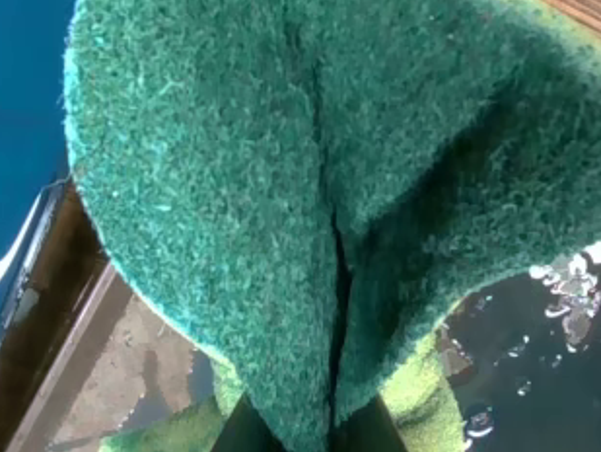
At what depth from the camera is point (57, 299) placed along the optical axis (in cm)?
21.2

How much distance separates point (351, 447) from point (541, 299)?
0.182 metres

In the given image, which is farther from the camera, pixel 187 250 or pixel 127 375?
pixel 127 375

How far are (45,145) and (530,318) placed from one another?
178mm

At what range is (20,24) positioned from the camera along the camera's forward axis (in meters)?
0.176

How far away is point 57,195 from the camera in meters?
0.198

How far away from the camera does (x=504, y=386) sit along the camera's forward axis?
0.247 m

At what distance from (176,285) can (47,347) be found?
0.153 m

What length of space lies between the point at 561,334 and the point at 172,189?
7.83 inches

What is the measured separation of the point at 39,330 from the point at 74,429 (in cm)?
4.3

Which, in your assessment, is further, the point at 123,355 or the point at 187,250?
the point at 123,355

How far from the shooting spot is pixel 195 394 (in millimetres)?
233

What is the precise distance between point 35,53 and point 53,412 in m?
0.126

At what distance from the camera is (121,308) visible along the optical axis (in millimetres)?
216

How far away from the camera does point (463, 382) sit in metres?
0.244

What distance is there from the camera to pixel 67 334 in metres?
0.218

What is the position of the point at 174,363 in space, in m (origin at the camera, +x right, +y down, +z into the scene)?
(-0.044, 0.048, 0.227)

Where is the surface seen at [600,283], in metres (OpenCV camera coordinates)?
(0.111, 0.021, 0.232)

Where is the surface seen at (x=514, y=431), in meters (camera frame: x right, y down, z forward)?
(0.086, 0.082, 0.257)

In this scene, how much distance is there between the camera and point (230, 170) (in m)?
0.084
